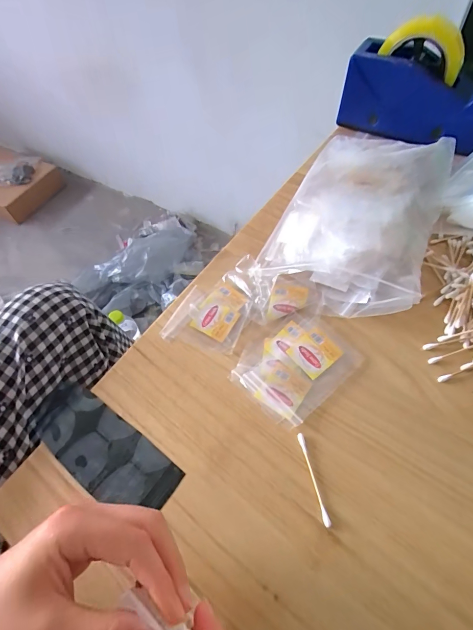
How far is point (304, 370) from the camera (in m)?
0.34
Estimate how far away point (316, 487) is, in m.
0.28
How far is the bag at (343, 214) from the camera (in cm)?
41.3
